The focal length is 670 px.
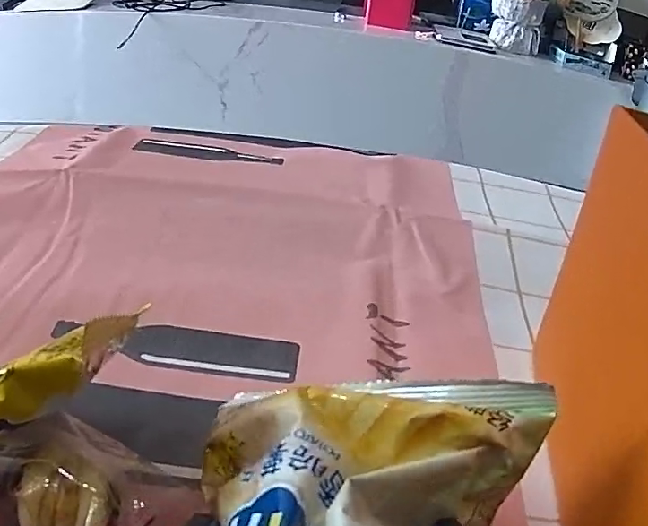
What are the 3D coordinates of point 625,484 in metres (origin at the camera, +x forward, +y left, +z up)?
(0.166, -0.084, -0.059)

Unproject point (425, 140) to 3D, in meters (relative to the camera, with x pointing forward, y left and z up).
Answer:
(1.673, -0.252, 0.314)

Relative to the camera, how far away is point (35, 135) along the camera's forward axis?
453 mm

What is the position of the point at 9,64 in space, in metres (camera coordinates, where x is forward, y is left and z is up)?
(1.579, 0.812, 0.550)

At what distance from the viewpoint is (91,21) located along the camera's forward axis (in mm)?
1535

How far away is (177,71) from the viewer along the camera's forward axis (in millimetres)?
1603

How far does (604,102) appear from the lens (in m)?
1.595

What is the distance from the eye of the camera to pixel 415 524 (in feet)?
0.408

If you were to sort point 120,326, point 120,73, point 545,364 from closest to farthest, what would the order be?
point 120,326
point 545,364
point 120,73

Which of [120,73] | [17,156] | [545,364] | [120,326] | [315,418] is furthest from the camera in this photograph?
[120,73]

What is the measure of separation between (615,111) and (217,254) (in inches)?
7.57

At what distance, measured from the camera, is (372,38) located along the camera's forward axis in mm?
1560

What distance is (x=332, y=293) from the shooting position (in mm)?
306

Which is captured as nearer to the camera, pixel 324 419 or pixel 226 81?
pixel 324 419

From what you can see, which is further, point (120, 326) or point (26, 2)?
point (26, 2)

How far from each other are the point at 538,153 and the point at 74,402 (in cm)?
161.8

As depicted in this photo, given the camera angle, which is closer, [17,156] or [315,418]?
[315,418]

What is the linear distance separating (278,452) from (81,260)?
21.2 centimetres

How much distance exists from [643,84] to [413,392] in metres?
1.598

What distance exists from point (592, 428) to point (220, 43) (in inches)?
60.24

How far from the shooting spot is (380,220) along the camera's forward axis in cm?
37.6

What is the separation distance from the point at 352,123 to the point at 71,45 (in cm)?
73.9

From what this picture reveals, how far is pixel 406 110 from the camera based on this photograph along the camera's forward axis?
1640 millimetres
